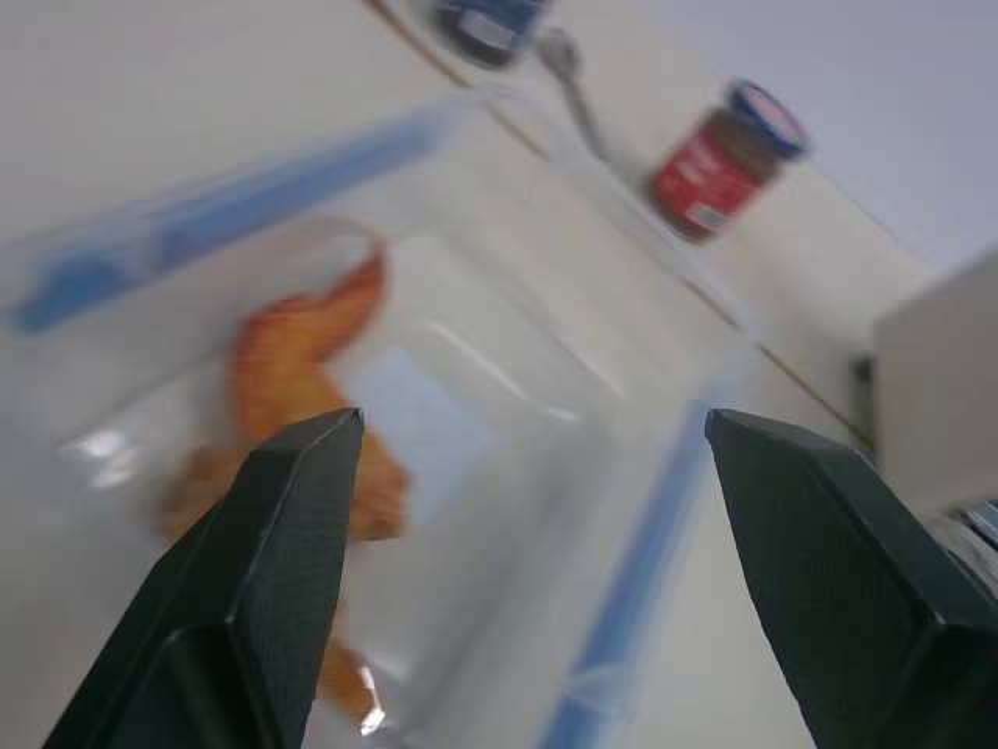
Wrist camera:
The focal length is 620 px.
30 mm wide hole, the food container at (736, 155) pass or not
Answer yes or no.

no

how long is the thing, the food container at (736, 155)
Reply in plain English.

I'd put the food container at (736, 155) at 92 mm.

